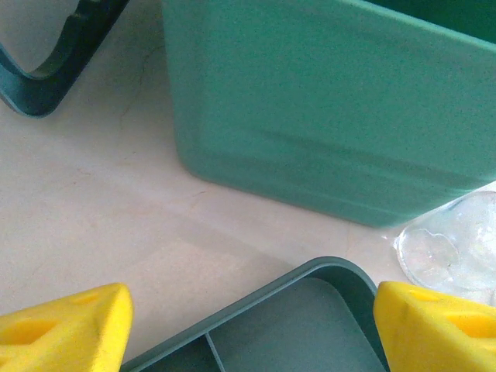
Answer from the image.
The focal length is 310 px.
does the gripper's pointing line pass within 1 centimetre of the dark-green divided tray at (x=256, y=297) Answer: Nope.
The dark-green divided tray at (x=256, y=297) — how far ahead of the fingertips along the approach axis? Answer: 2.7 centimetres.
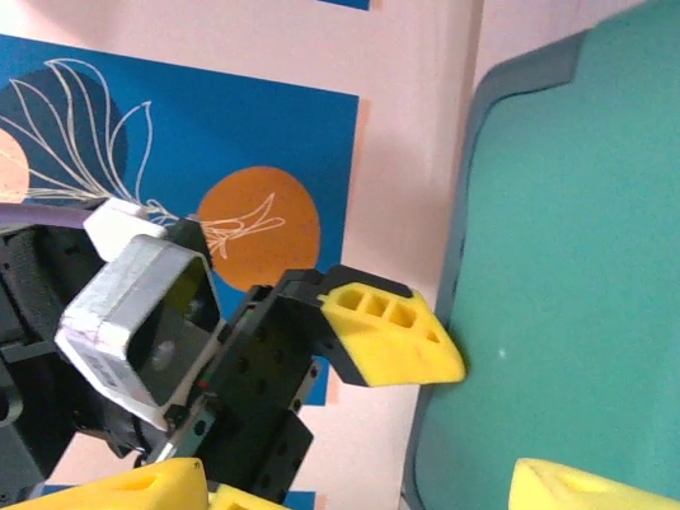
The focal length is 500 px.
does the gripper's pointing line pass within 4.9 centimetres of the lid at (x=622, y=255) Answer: Nope.
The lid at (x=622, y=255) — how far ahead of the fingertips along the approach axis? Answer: 4.7 centimetres.
